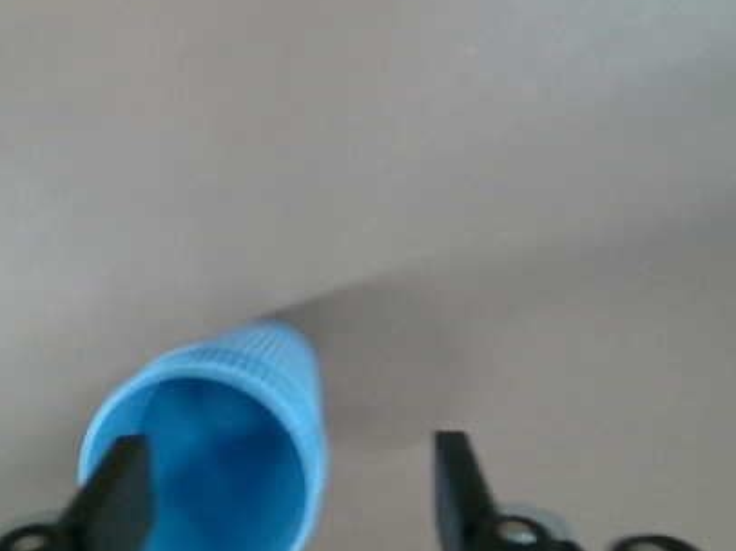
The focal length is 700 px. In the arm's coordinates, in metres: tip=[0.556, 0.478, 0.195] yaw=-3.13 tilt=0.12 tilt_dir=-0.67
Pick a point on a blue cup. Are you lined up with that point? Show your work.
Blue cup: pixel (227, 406)
Going straight down, the gripper lands at: (350, 309)
Offset right in the picture ≈ -0.061 m
Offset up in the picture ≈ -0.045 m
Picture right, in the arm's axes = (cos(yaw), sin(yaw)) = (cos(-3.13), sin(-3.13)) = (-1.000, -0.012)
Picture up, in the arm's axes = (-sin(yaw), cos(yaw)) = (0.012, -1.000)
Move = offset right × picture right + offset up × picture up = -0.061 × (-1.000, -0.012) + (-0.045) × (0.012, -1.000) = (0.060, 0.046) m
Goal = tip + move = (0.556, 0.478) + (0.060, 0.046) = (0.616, 0.524) m
Distance to move = √(0.060² + 0.046²) = 0.076 m
Lined up (within 0.02 m)? 0.076 ≥ 0.02, so no
